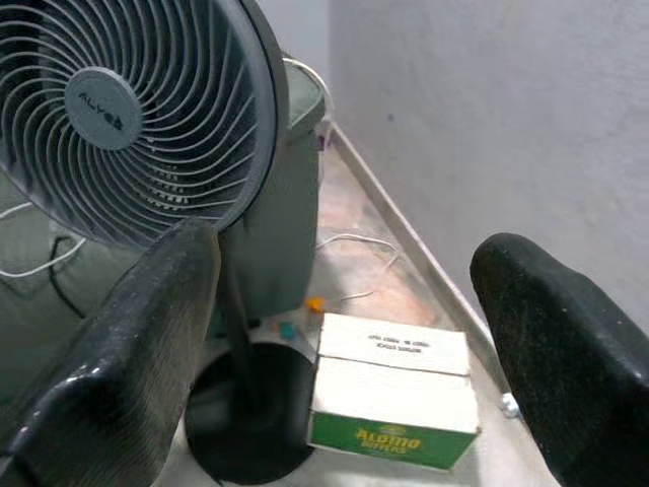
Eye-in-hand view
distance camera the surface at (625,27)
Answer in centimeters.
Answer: 46.8 cm
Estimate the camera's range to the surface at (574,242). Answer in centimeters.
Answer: 60.2 cm
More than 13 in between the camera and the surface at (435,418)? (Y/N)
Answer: Y
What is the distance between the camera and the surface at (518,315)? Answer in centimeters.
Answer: 8.0 cm
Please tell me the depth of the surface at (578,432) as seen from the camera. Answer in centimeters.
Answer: 6.4 cm
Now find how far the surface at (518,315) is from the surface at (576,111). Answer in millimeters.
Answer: 591 mm
